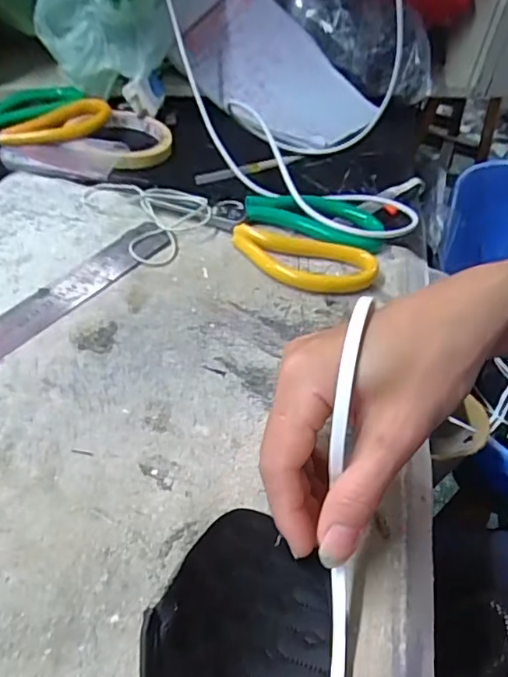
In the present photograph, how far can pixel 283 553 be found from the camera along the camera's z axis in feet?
0.70

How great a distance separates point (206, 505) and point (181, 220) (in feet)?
0.77

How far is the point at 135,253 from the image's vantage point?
1.267 ft

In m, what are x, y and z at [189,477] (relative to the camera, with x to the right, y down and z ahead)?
(-0.032, 0.070, 0.251)

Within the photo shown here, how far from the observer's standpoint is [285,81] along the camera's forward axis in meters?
0.65

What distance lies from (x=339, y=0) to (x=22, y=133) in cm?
35.7

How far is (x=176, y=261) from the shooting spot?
383 mm

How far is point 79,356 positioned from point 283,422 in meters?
0.15

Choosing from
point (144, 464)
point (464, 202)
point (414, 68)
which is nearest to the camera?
point (144, 464)

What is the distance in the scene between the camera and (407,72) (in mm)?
648

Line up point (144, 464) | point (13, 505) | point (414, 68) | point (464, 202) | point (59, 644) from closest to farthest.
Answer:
point (59, 644)
point (13, 505)
point (144, 464)
point (414, 68)
point (464, 202)

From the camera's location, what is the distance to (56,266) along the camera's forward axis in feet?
1.21

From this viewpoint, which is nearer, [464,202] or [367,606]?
[367,606]

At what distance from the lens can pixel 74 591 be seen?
20.4 centimetres

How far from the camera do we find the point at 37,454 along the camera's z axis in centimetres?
25.5

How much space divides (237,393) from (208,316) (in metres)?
0.07

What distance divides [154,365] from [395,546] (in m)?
0.16

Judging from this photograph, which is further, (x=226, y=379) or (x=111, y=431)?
(x=226, y=379)

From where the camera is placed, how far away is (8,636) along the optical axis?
188 mm

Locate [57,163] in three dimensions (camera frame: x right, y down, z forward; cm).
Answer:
(-16.5, -13.4, 51.0)

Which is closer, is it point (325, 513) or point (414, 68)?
point (325, 513)

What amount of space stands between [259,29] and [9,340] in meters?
0.49

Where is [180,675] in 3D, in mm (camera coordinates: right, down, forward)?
(-26, 116, 161)
